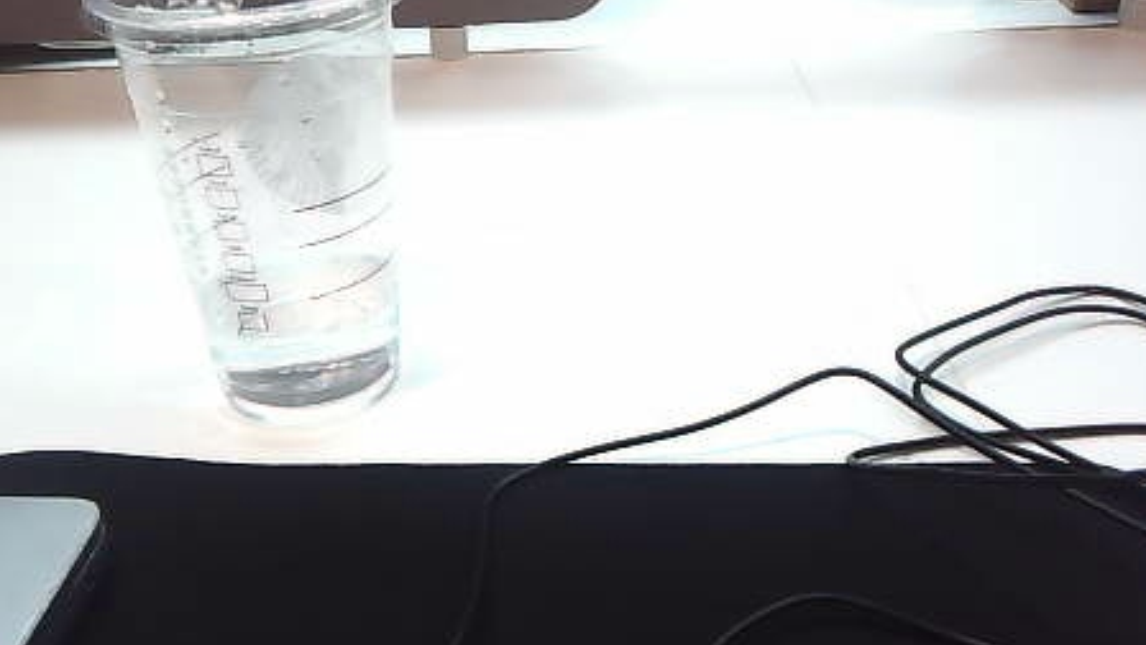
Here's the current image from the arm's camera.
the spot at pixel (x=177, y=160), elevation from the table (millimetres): 99
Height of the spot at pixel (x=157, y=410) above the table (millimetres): 0
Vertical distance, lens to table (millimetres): 228
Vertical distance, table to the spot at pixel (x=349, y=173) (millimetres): 89
